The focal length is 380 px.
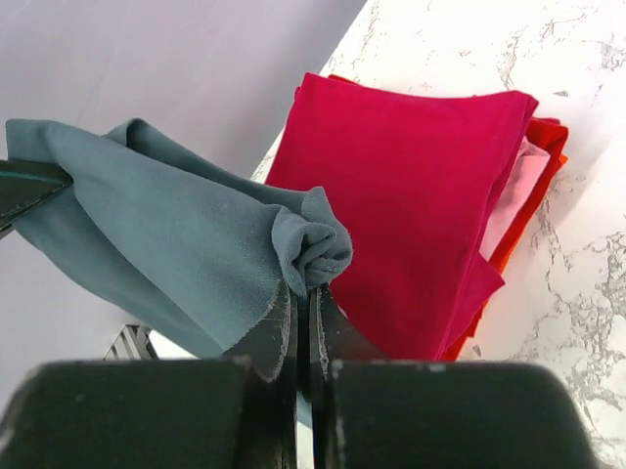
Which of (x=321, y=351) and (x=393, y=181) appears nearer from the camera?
(x=321, y=351)

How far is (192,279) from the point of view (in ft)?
0.593

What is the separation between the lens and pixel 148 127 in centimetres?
25.2

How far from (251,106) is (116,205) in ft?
1.228

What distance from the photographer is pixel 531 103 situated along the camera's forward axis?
260 millimetres

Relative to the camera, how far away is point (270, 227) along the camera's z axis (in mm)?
162

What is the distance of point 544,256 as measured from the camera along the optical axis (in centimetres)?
30.9

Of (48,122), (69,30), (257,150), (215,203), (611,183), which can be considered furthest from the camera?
(257,150)

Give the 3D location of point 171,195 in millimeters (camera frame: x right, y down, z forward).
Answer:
(-69, -20, 190)

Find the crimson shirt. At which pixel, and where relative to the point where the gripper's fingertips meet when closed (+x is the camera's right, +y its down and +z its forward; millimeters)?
(411, 195), offset (78, -51, 141)

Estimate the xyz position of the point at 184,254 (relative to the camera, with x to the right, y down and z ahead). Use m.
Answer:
(-0.061, 0.009, 0.183)

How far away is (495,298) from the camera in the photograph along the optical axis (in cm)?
32.2

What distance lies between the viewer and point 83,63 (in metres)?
0.404

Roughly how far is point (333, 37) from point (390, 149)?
13.46 inches

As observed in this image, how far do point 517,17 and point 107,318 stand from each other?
67.3cm

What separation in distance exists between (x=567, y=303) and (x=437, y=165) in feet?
0.484

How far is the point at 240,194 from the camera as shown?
18.2 cm

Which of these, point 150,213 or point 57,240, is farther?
point 57,240
